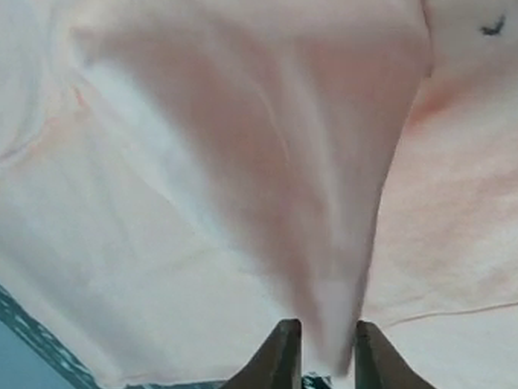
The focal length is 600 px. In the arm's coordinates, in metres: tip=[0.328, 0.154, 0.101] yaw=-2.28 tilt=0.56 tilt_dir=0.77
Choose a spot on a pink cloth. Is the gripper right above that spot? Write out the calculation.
Pink cloth: pixel (147, 95)
Going straight down, the gripper lands at: (468, 144)
Gap right in the picture ≈ -0.116 m
Gap up in the picture ≈ 0.000 m
Picture right, in the arm's axes = (cos(yaw), sin(yaw)) = (cos(-2.28), sin(-2.28)) = (-0.651, -0.759)
Picture up, in the arm's axes = (-sin(yaw), cos(yaw)) = (0.759, -0.651)
Move = gap right · picture right + gap up · picture up = -0.116 · (-0.651, -0.759) + 0.000 · (0.759, -0.651) = (0.076, 0.088) m
Target = tip + move = (0.328, 0.154) + (0.076, 0.088) = (0.404, 0.242) m
Distance to move = √(0.076² + 0.088²) = 0.116 m
Lined up (within 0.02 m)? 0.116 ≥ 0.02, so no
